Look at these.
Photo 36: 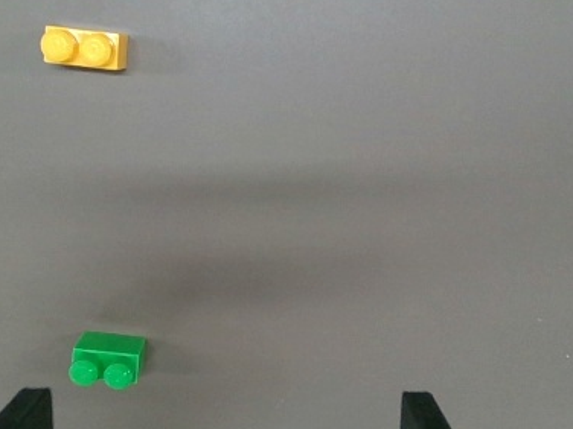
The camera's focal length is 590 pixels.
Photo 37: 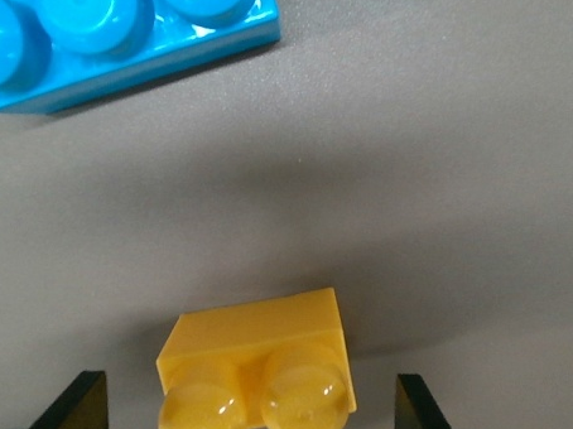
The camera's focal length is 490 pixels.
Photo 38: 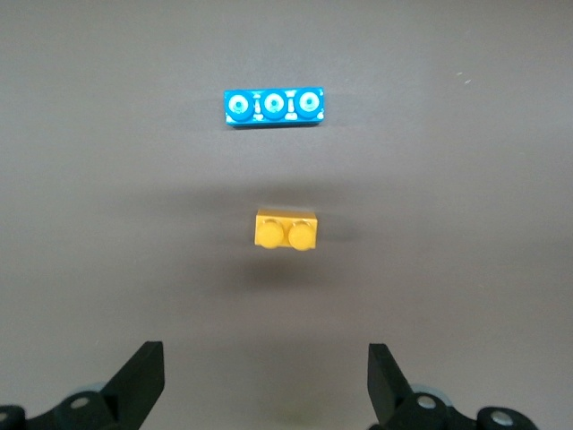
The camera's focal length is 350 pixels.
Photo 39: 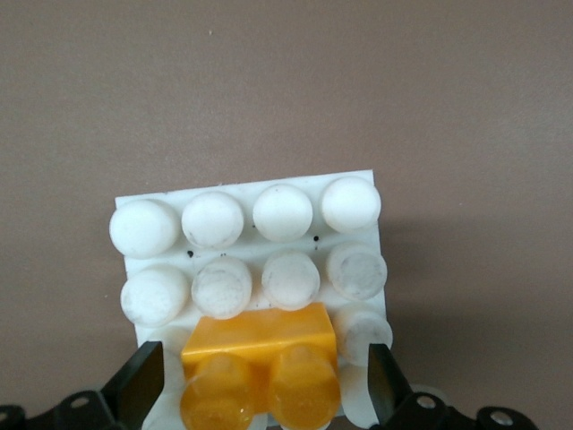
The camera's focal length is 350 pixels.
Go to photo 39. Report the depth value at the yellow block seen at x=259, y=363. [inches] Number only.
5.6
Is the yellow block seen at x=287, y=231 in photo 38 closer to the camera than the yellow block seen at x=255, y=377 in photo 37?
No.
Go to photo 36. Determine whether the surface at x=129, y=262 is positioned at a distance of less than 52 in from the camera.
Yes.
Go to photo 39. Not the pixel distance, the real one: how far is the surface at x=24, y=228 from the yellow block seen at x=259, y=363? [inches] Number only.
5.3
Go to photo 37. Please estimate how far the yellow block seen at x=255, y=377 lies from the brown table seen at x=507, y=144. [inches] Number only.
4.9
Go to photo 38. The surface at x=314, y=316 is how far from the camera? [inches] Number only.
16.1
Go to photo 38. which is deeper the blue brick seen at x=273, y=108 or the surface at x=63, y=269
surface at x=63, y=269
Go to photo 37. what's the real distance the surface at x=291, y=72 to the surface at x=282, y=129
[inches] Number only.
0.8
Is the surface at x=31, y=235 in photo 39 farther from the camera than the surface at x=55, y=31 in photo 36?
No.
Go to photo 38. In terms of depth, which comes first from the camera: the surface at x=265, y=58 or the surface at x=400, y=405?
surface at x=400, y=405
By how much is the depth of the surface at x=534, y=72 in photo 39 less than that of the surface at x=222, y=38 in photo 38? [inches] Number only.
6.5
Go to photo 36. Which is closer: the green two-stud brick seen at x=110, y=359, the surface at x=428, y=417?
surface at x=428, y=417
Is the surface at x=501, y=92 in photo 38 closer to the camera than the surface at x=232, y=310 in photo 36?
Yes.
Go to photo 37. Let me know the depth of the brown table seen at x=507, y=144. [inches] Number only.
7.1
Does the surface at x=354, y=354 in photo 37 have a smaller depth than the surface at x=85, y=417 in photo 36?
Yes.
